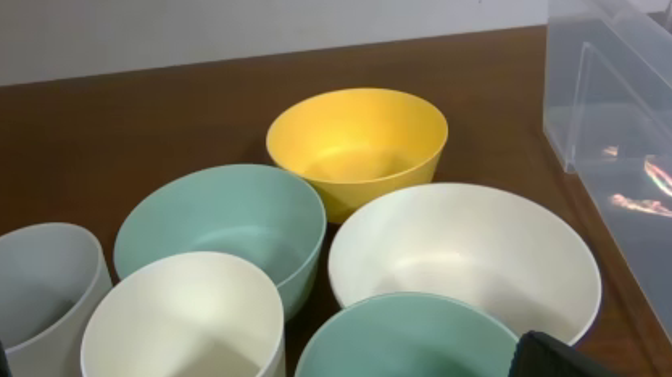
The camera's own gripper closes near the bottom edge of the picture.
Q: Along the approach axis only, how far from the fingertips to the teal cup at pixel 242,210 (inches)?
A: Estimated 9.1 in.
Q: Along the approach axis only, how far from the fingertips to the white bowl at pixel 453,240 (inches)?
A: Estimated 7.1 in.
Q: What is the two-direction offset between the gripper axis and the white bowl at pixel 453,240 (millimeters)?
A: The gripper should go 105 mm right and 89 mm down.
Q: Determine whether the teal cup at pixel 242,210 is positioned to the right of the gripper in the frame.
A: no
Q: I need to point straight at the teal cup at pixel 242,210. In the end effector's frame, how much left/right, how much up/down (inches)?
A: To line the gripper up with the teal cup at pixel 242,210 in its own frame, it should move 0.7 in left and 3.9 in down.
